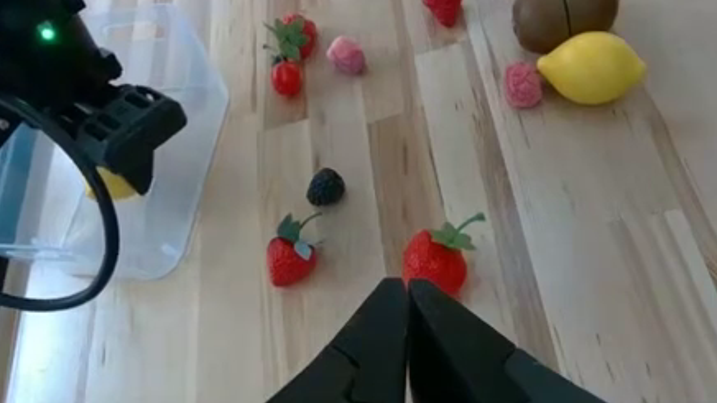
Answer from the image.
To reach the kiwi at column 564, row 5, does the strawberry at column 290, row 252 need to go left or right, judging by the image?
right
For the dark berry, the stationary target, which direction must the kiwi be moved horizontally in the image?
left
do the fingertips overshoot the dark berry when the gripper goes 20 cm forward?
no
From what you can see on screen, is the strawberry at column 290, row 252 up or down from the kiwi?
down
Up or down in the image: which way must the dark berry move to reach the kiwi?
up
